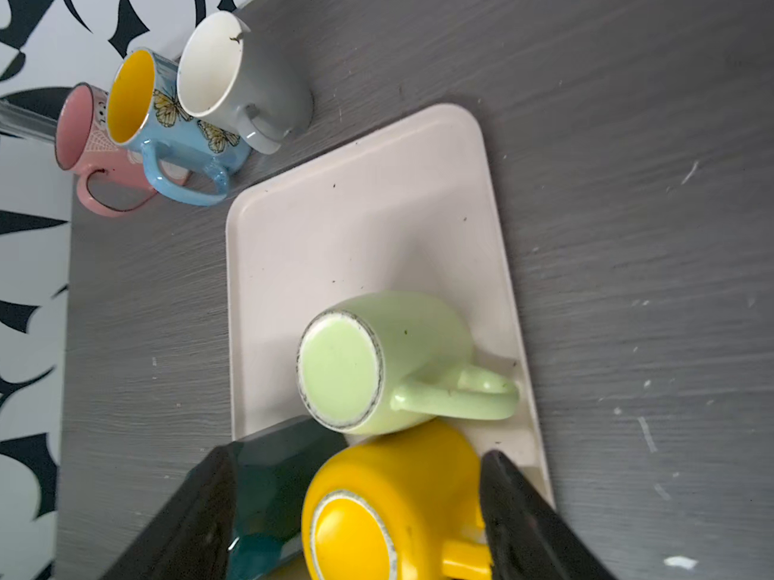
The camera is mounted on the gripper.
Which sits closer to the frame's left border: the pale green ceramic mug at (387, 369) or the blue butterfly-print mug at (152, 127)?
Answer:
The blue butterfly-print mug
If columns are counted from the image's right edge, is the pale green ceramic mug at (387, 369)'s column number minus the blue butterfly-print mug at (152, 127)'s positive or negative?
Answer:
Negative
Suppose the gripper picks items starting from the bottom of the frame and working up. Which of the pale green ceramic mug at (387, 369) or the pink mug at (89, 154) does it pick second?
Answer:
The pink mug
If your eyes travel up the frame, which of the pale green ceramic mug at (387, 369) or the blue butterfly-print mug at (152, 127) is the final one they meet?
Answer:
The blue butterfly-print mug
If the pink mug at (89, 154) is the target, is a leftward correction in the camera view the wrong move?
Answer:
No
